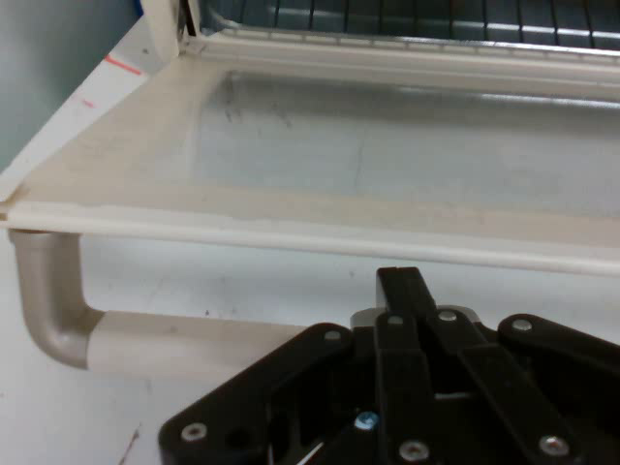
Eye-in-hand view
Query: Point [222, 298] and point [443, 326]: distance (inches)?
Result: It comes to 8.3 in.
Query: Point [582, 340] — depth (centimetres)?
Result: Maybe 13.5 cm.
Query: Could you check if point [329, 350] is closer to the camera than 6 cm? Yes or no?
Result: no
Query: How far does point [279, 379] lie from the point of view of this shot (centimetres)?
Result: Its depth is about 12.2 cm.
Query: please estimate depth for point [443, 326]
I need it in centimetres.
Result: Estimated at 14.2 cm.
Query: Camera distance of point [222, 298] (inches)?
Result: Roughly 13.1 in from the viewpoint.
